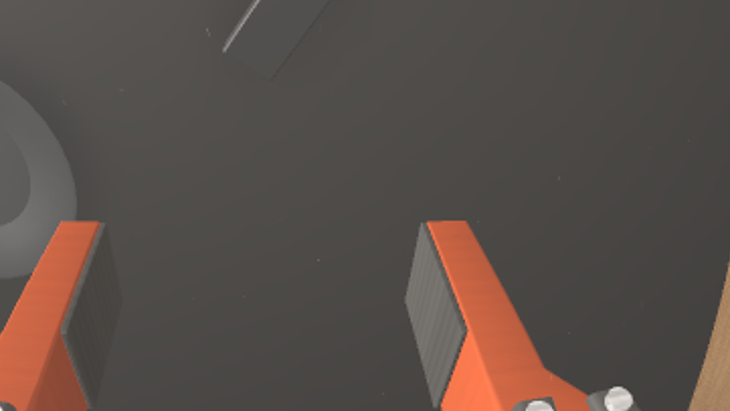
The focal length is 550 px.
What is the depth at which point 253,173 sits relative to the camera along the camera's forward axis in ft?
1.200

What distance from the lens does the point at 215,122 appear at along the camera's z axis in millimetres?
340

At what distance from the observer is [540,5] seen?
1.061ft

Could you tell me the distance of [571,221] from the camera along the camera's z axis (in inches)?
16.95

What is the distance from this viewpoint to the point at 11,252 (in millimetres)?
363

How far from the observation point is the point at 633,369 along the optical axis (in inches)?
22.88

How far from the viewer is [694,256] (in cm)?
48.4
